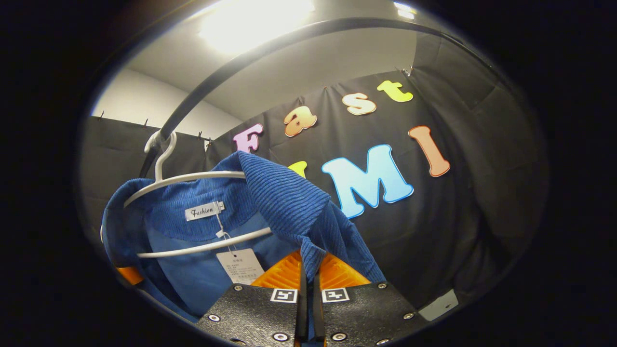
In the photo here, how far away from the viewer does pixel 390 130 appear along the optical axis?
695 millimetres

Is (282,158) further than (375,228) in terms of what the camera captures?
Yes

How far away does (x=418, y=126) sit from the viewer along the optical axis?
63.5 centimetres

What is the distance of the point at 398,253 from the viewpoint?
516mm

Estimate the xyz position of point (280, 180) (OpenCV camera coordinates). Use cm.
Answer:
(-2.6, 0.3, 13.3)

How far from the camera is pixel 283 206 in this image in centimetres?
12.0

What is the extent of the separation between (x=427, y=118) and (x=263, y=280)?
101.1 cm

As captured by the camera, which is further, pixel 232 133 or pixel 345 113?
pixel 232 133

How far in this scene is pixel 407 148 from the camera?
2.080ft

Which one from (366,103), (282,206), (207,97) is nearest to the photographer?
(282,206)

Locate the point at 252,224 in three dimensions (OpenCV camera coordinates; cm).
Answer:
(-6.8, 6.5, 16.7)

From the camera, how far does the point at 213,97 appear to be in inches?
69.64

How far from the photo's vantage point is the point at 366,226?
604mm

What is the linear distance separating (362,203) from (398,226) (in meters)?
0.206

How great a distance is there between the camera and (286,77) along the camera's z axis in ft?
6.147

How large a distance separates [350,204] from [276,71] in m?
2.238

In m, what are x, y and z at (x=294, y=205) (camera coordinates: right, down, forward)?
(-0.012, 0.026, 0.122)

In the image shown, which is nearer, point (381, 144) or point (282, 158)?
point (381, 144)

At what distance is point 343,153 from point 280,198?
0.671 meters

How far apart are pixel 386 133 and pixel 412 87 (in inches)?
21.86

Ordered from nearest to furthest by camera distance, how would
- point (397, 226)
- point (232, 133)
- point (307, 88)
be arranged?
point (397, 226), point (232, 133), point (307, 88)

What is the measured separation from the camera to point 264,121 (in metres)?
1.049

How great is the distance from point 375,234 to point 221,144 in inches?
50.55
